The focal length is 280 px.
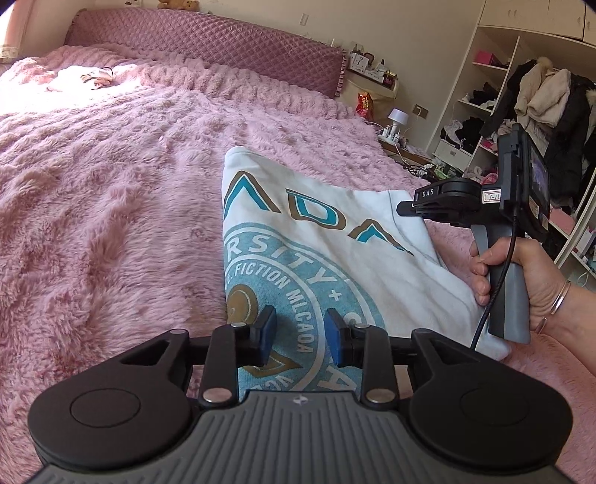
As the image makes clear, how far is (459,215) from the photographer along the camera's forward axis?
0.842 ft

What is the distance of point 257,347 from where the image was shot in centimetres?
9.6

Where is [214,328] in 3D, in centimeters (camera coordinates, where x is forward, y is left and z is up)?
(16.8, 5.5, -5.1)

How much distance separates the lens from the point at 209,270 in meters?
0.211

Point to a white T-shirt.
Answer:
[328,253]

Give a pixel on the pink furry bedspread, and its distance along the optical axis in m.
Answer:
[112,205], 0.224 m

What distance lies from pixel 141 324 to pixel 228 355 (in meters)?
0.103

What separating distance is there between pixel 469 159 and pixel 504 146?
2328mm

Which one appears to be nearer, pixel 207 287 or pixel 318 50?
pixel 207 287

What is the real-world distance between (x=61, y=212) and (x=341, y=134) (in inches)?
42.13

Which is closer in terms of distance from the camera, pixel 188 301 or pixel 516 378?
pixel 516 378

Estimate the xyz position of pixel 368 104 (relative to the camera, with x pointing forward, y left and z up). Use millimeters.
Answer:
(1645, -459, 960)

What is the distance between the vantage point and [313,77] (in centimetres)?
162.0

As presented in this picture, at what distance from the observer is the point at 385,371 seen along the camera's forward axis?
0.070 metres

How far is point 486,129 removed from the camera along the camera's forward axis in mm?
1796

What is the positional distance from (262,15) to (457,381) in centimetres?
228.5

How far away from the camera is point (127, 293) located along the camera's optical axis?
16.0cm

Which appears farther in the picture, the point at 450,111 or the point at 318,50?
the point at 450,111

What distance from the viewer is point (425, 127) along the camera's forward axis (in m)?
2.272
